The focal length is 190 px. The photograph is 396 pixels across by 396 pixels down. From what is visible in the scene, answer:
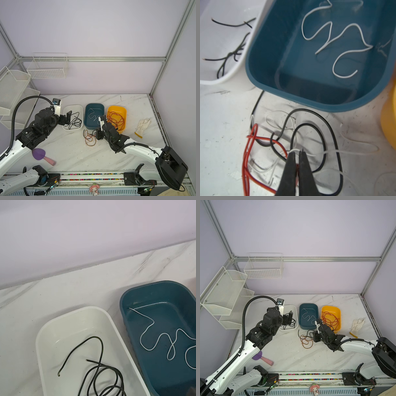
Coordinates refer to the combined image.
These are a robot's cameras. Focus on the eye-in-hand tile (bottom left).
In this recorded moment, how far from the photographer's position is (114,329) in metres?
0.395

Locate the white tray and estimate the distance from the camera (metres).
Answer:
[39,348], 0.388 metres

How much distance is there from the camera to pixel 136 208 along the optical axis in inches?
21.59

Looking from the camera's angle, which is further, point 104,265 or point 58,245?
point 104,265

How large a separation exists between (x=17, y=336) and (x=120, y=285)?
0.985ft

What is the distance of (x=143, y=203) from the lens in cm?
54.3

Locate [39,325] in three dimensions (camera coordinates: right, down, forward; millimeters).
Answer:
(-151, 65, 492)

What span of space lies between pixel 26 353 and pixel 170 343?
327 millimetres

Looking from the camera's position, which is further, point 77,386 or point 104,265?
point 104,265

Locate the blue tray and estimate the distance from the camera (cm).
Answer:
(122,305), 42.9 cm

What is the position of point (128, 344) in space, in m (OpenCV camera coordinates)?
(0.067, 0.098, 0.446)

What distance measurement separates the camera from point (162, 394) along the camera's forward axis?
1.227 ft

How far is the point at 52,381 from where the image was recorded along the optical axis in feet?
1.275

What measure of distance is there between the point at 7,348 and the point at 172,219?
0.588 metres

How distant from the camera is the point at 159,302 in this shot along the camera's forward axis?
49.5 centimetres

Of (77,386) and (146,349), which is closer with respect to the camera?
(77,386)

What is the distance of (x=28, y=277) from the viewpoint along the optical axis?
0.620m

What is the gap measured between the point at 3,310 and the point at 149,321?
1.285 ft

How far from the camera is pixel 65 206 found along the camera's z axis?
1.613ft
